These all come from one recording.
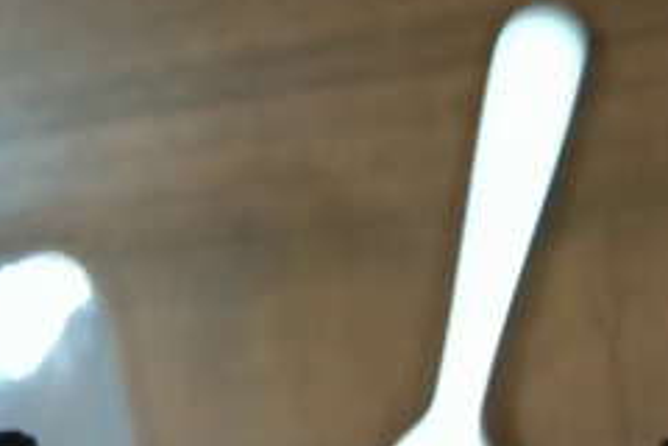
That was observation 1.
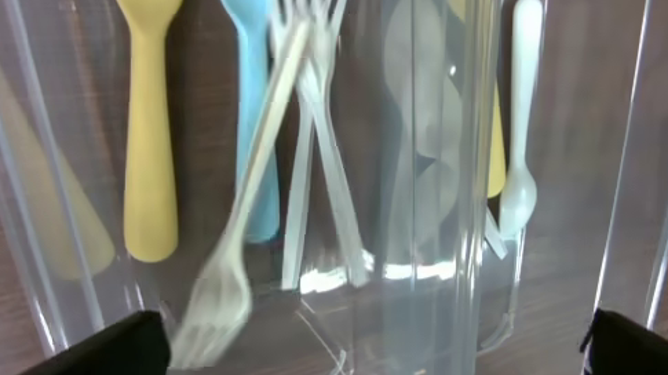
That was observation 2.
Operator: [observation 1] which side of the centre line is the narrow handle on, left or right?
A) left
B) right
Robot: B) right
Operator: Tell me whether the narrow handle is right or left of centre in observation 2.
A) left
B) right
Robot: A) left
